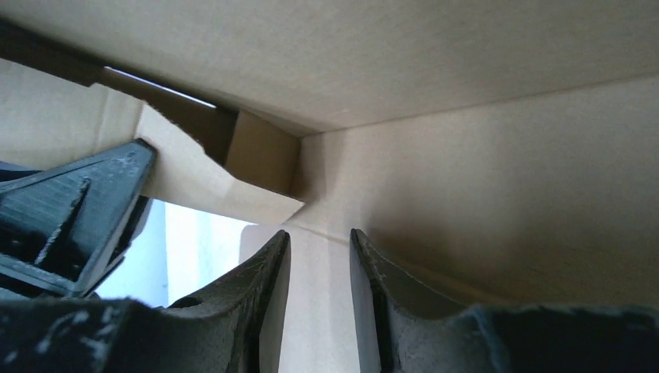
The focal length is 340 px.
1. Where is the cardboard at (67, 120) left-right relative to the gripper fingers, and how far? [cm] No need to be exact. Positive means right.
-12
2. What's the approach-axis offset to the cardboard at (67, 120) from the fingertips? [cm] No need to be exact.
5
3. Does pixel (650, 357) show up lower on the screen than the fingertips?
yes
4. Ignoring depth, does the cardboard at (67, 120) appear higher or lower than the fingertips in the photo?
higher
